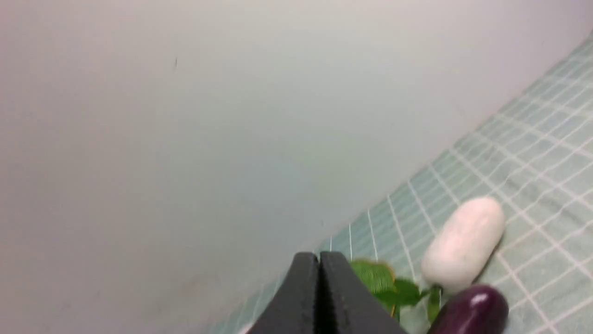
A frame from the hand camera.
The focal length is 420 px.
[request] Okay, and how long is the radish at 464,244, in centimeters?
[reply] Around 11.0 cm.
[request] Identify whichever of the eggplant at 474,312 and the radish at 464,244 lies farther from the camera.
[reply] The radish.
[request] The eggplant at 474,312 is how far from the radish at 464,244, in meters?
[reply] Around 0.086 m.
